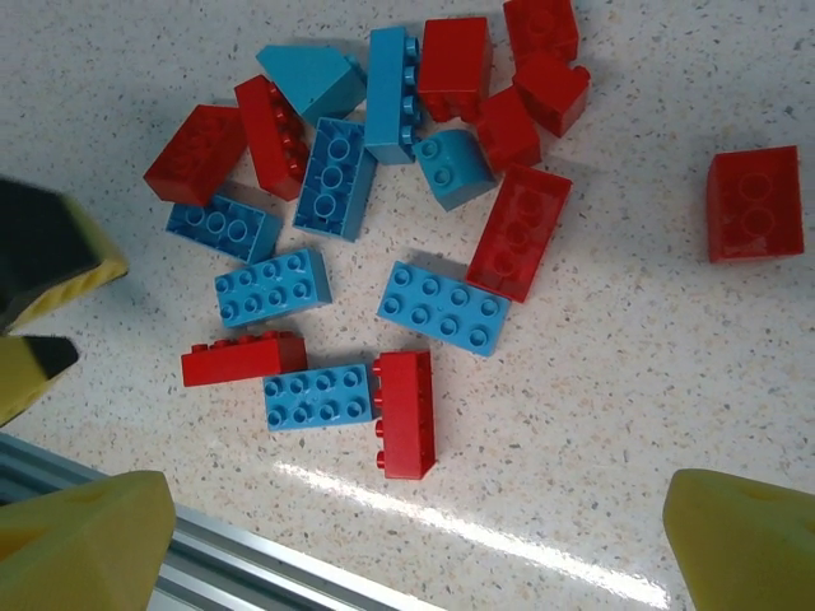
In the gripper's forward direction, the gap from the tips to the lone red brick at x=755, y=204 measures 150 mm.
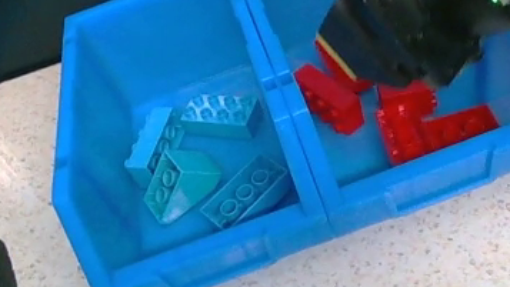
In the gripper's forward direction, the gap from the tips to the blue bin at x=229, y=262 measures 192 mm.
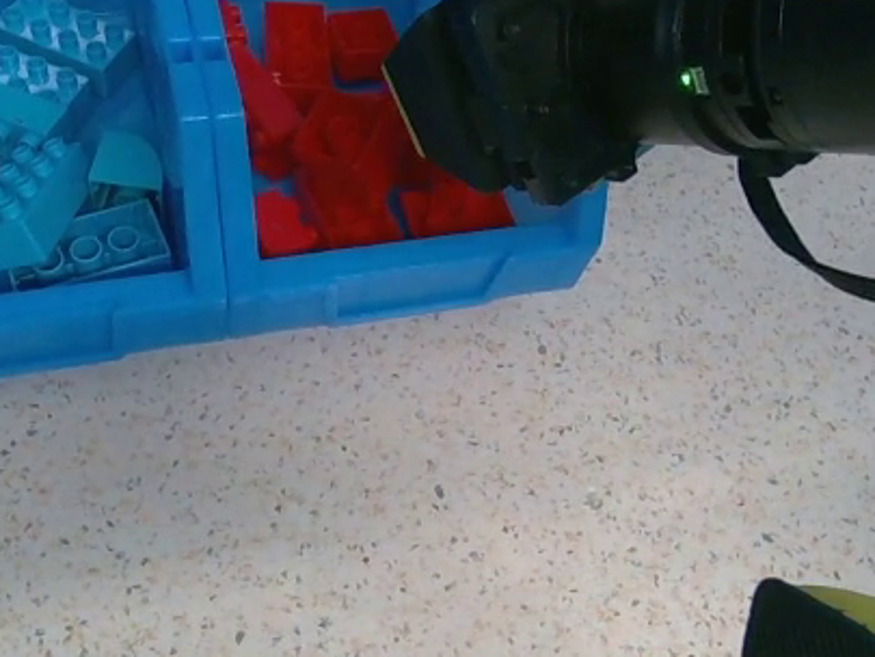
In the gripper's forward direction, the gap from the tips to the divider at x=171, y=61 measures 228 mm.
